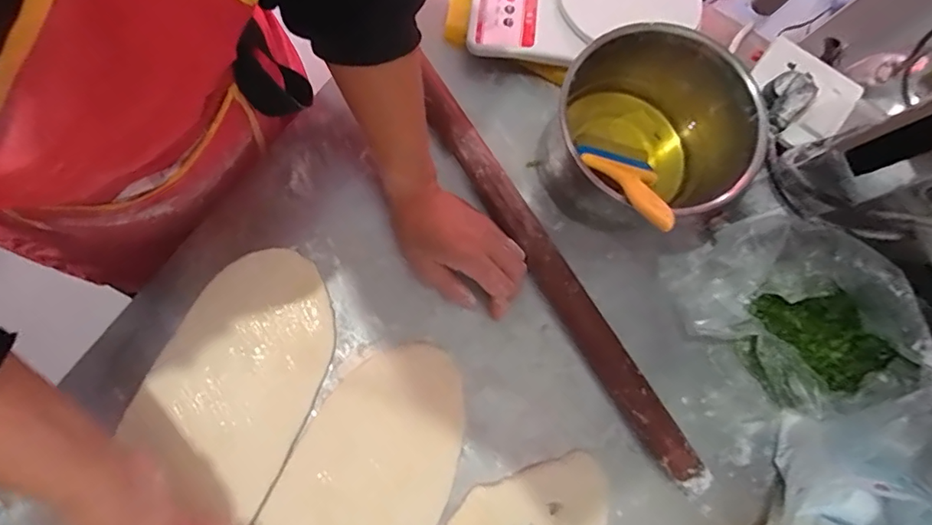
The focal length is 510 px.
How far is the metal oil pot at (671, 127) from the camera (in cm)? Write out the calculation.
Edges: (540, 139), (768, 139)
True span ≈ 19.9 cm
Apparent span = 768 - 540 = 228 px
Depth = focal length · true span / apparent span = 510 · 19.9 / 228 = 44.5 cm
